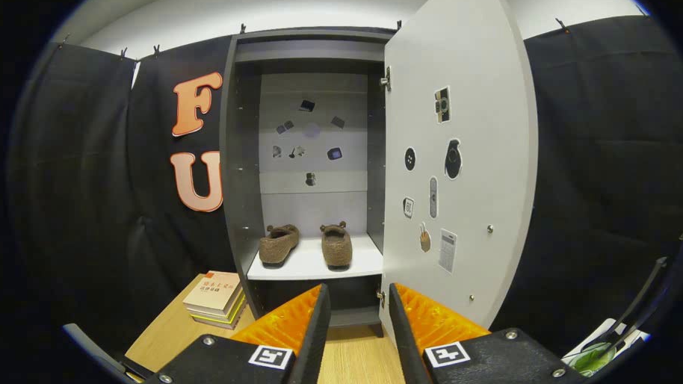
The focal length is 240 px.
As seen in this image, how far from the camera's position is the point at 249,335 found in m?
0.090

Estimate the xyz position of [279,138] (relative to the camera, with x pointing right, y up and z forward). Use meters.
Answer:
(-0.199, 0.191, 0.739)

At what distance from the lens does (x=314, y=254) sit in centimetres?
63.5

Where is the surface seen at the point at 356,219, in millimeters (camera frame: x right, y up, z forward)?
(47, -104, 803)

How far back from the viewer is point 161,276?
0.952 metres

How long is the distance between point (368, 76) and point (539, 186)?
0.856 meters

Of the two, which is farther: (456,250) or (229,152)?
(229,152)

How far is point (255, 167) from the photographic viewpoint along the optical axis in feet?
2.262

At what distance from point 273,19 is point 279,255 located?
1156 millimetres

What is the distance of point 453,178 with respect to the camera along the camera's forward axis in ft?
0.875

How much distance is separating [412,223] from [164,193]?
42.25 inches

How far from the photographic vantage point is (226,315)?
589mm

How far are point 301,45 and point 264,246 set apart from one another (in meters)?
0.531

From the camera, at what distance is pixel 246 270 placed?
51.1 centimetres

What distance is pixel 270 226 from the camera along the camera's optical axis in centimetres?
66.4

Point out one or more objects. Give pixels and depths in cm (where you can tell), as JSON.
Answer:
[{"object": "wooden floor", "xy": [357, 370]}, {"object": "tall grey shoe cabinet", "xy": [243, 168], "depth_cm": 55.9}]

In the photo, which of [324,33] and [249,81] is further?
[249,81]

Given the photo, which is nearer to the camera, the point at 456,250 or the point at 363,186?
the point at 456,250
